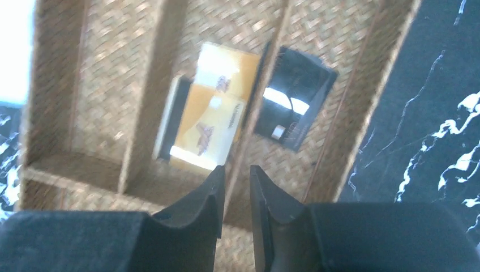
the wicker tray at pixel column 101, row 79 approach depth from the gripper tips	4 in
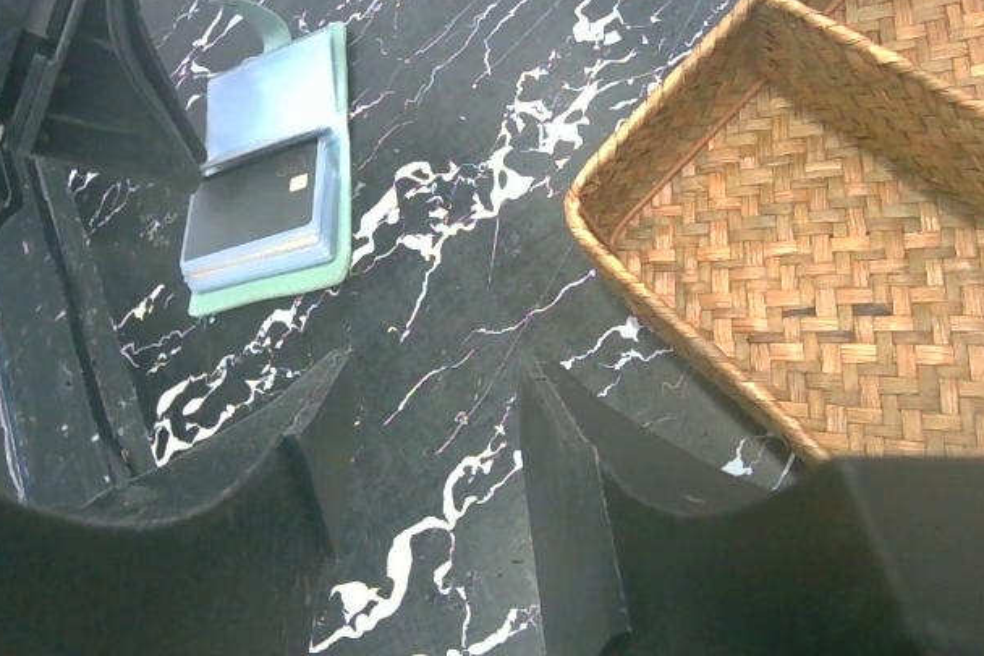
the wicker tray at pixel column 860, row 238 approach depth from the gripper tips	3 in
